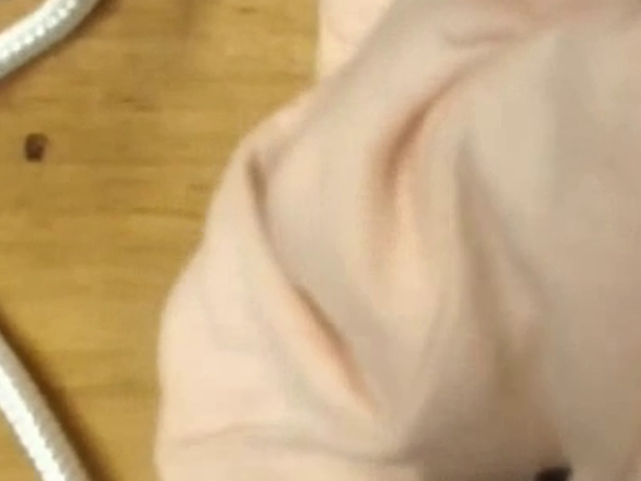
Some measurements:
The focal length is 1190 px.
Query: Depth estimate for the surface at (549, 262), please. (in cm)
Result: around 13.0 cm
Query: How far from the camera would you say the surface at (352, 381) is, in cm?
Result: around 15.2 cm
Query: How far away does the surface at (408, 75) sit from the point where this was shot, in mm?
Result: around 146 mm
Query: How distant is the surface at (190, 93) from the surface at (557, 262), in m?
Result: around 0.087 m
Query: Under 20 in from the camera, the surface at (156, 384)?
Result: yes
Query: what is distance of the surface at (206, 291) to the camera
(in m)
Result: around 0.164 m
